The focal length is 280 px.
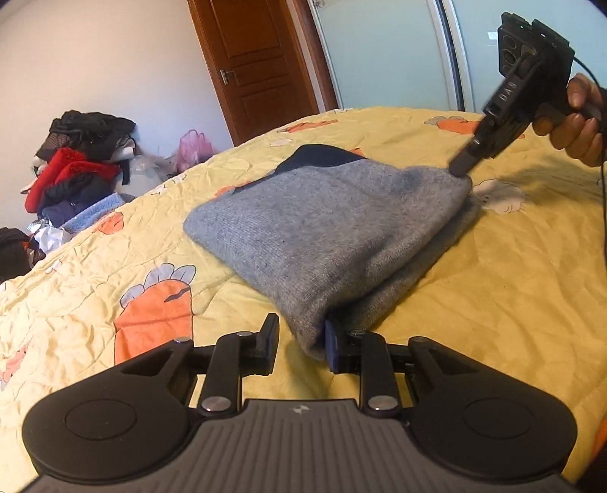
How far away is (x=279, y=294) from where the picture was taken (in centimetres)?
15.4

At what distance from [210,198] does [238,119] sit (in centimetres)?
213.7

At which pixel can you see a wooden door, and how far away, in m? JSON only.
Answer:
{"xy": [258, 64], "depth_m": 2.146}

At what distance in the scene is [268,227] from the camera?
8.15 inches

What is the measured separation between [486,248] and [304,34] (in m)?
1.609

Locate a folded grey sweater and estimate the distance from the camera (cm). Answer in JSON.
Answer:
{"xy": [323, 227], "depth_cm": 19.1}

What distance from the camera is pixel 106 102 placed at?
168.8cm

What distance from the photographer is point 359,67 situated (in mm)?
1146

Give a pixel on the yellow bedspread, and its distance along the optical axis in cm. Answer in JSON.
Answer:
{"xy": [493, 284], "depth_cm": 16.2}

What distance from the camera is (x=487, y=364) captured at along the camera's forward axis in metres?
0.121

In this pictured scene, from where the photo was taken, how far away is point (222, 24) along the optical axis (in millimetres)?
1831

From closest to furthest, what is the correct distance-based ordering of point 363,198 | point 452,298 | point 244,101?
1. point 452,298
2. point 363,198
3. point 244,101

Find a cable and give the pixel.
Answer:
(603,189)

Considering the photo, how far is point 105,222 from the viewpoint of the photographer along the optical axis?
1.842 feet

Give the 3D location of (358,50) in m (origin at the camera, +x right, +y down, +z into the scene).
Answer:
(0.278, -0.953, 1.079)

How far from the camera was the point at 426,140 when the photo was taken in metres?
0.425

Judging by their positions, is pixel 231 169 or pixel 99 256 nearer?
pixel 99 256

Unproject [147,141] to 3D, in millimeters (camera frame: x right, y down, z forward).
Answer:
(-1287, -927, 2016)

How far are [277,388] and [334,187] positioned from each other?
0.167 m

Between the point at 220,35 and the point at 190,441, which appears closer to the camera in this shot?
the point at 190,441

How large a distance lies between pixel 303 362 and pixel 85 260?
1.543ft
